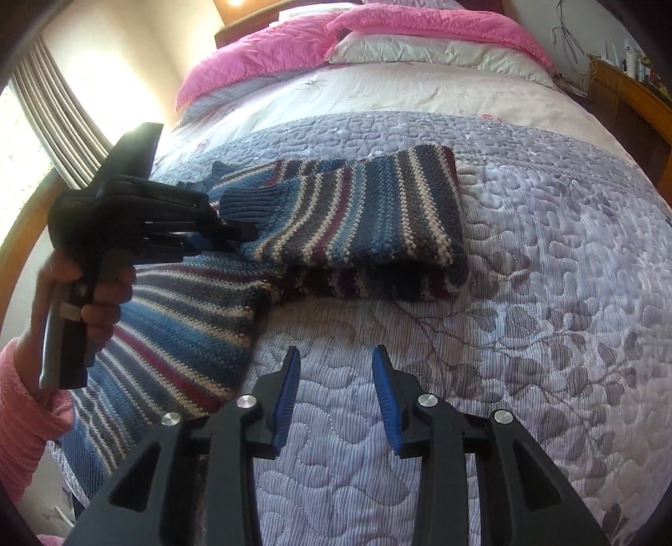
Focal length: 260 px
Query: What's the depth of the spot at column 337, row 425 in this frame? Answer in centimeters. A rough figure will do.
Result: 14 cm
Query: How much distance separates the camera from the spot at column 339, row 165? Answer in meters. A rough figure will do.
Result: 0.27 m
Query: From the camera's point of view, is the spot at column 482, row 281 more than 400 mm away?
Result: nope
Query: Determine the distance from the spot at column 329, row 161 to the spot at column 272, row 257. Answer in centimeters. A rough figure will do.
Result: 16 cm
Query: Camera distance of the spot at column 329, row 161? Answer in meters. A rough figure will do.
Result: 0.28 m
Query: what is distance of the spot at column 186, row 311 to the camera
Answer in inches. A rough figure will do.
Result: 9 in
